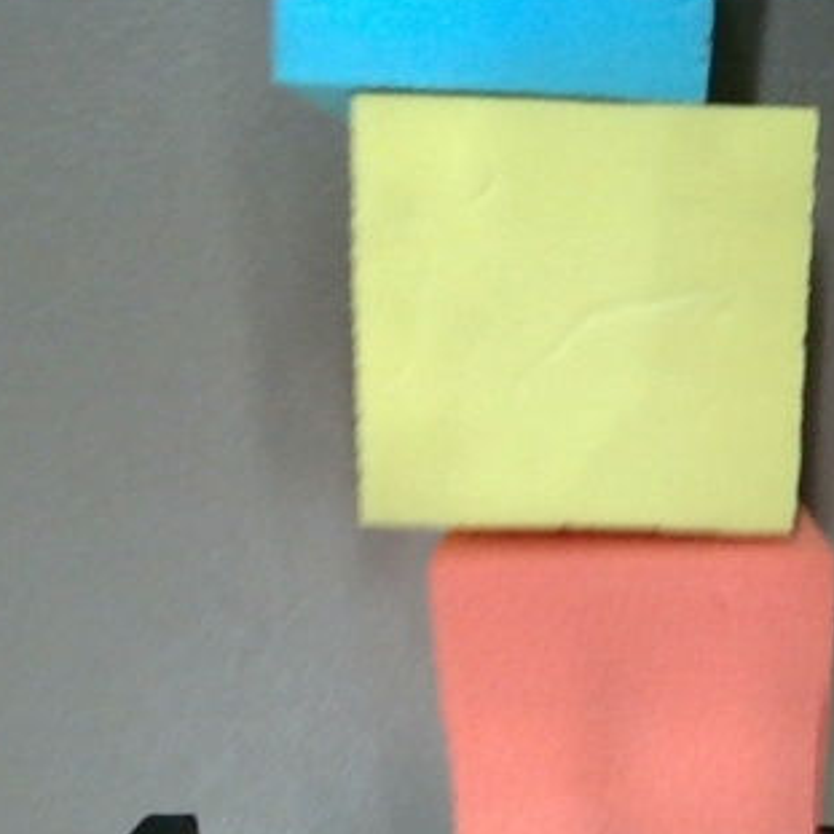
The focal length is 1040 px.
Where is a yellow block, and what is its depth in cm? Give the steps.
Pixel: (580, 274)
Opposite edges: (355, 309), (805, 320)
Apparent span = √((805 - 355)² + (320 - 309)²) = 450 px
True span ≈ 6.4 cm
Depth = focal length · true span / apparent span = 1040 · 6.4 / 450 = 14.8 cm
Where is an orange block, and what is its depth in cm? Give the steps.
Pixel: (634, 682)
Opposite edges: (446, 717), (827, 717)
Apparent span = 827 - 446 = 381 px
True span ≈ 5.9 cm
Depth = focal length · true span / apparent span = 1040 · 5.9 / 381 = 16.1 cm
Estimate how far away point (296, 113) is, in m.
0.195
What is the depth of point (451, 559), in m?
0.156
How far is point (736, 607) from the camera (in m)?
0.157
